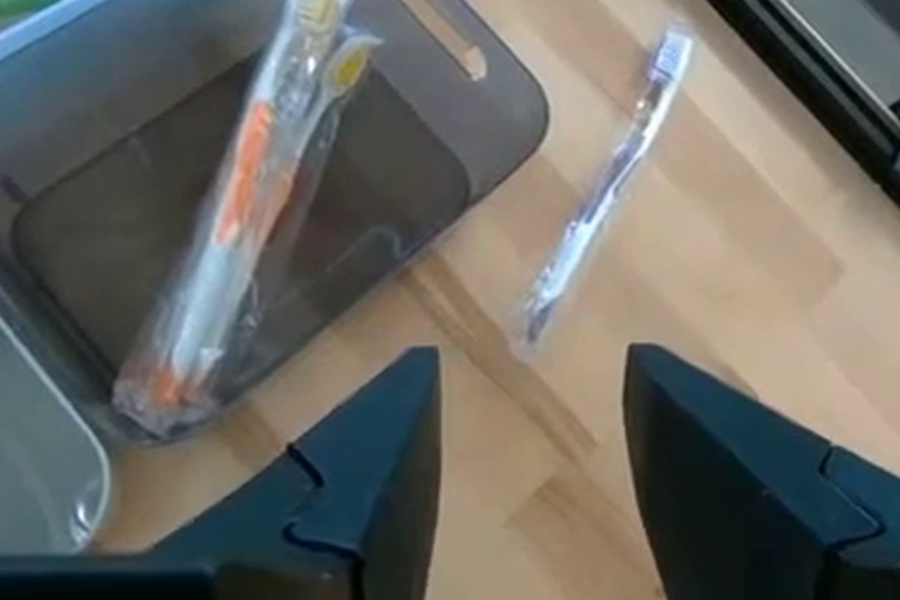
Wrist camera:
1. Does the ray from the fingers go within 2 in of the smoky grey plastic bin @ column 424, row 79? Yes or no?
Yes.
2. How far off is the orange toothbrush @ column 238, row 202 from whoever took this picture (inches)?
12.0 in.
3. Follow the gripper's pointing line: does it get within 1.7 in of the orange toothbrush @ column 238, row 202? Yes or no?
No.
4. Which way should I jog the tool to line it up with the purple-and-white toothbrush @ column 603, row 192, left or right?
Right.
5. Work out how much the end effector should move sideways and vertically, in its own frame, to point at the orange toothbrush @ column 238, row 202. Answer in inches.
3.8 in left; 1.4 in down.
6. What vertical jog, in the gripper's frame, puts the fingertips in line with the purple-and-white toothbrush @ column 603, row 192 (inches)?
2.3 in down.
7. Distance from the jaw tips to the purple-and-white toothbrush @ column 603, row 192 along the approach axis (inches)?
11.1 in.
